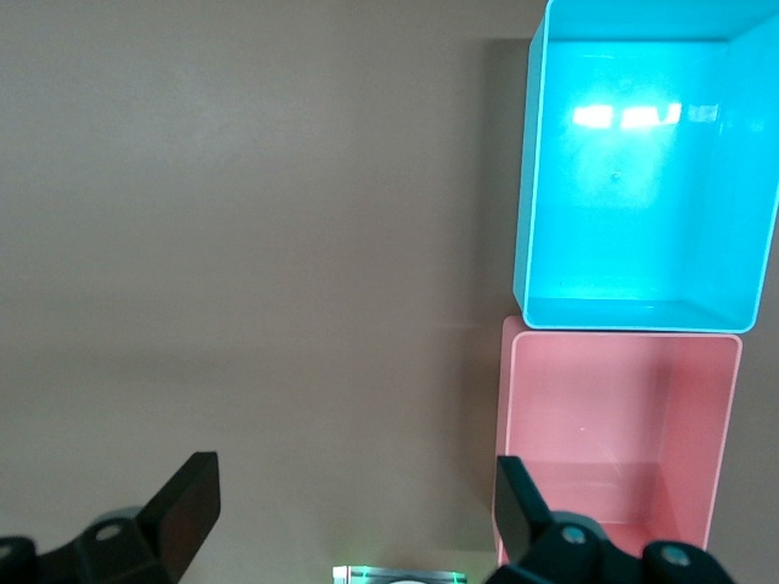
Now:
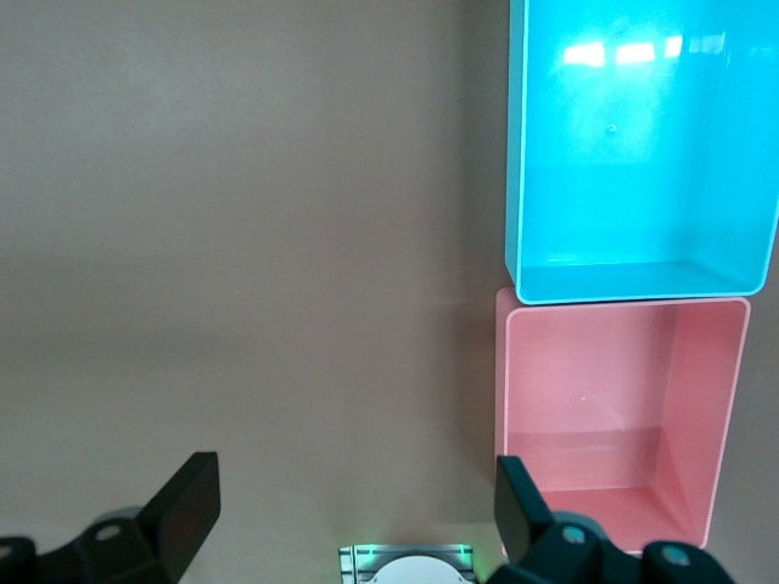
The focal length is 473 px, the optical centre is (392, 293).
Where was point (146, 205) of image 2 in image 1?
[184, 216]
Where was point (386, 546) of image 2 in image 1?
[380, 570]
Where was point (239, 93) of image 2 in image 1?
[280, 121]
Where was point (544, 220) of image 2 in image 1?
[551, 255]
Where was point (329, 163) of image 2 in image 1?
[356, 189]
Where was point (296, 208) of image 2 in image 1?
[322, 228]
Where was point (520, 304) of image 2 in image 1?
[526, 328]
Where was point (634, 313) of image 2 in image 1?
[634, 344]
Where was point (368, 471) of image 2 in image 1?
[368, 489]
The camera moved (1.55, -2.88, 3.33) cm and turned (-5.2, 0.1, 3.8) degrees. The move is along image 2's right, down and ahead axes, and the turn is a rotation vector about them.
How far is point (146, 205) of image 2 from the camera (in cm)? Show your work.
Same point in image 1: (184, 216)
Lens distortion: small
With the camera's turn undone = (184, 216) rotated by (5.2, -0.1, -3.8) degrees = (173, 185)
Shift in x = 173 - 146 = 27 px
Pixels from centre = 173 - 392 = -219 px
Depth = (focal length * move right - pixels from centre * move ahead) / shift = (473 * 1.55 - (-219) * 3.33) / 27 = (733.15 - (-729.27)) / 27 = 1462.42 / 27 = 54.2 cm
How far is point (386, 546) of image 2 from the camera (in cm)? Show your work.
Same point in image 1: (380, 570)
Lens distortion: small
With the camera's turn undone = (380, 570) rotated by (5.2, -0.1, -3.8) degrees = (396, 515)
Shift in y = 515 - 546 = -31 px
Pixels from centre = 515 - 293 = 222 px
Depth = (focal length * move down - pixels from centre * move ahead) / shift = (473 * (-2.88) - 222 * 3.33) / (-31) = (-1362.24 - 739.26) / (-31) = -2101.5 / (-31) = 67.8 cm
